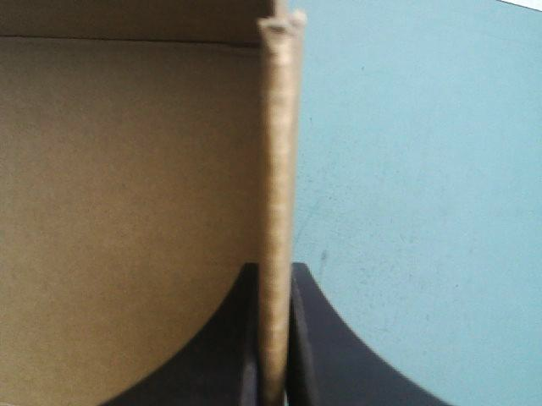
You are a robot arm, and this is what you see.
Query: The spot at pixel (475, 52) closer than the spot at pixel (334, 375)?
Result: No.
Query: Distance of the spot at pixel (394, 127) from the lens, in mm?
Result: Roughly 453 mm.
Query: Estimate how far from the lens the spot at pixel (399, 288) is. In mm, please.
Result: Roughly 405 mm.
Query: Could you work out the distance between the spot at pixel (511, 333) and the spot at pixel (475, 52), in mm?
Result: Roughly 306 mm.
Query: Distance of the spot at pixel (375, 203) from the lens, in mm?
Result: Roughly 427 mm.
